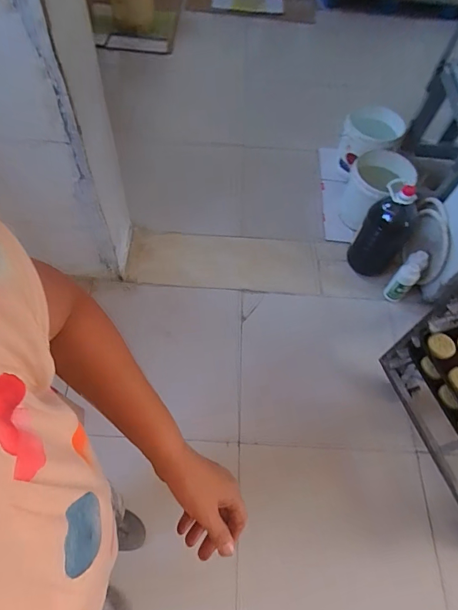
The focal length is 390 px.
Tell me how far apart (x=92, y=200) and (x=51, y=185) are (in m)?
0.117

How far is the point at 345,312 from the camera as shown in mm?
1578

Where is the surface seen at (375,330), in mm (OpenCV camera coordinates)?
(567, 99, 1534)

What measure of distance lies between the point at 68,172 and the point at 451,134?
5.946ft

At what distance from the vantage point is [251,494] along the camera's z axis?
132.7 centimetres

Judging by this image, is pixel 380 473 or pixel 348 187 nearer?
pixel 380 473

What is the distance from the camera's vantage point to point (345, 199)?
1.887m

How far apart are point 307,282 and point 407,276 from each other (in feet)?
1.329

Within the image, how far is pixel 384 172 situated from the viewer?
1.725 meters

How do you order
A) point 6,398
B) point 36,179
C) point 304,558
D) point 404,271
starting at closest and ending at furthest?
point 6,398
point 36,179
point 304,558
point 404,271

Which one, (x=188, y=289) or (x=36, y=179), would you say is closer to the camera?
(x=36, y=179)

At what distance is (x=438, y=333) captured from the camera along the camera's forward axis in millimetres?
1125

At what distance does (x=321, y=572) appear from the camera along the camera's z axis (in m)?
1.239

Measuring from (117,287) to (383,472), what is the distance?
115.7cm

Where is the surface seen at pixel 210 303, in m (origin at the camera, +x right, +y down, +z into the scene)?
(-0.075, -0.008, 1.593)

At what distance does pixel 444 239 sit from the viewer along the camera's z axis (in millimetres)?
1544

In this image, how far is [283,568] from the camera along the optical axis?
1254 mm

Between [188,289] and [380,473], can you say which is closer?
[380,473]

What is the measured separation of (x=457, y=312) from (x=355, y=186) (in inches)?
39.07

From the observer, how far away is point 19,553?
207mm

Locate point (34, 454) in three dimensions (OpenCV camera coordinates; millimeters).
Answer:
(-110, 85, 220)

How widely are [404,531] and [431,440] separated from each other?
11.62 inches

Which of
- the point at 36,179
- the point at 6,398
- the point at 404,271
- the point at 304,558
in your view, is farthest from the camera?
the point at 404,271
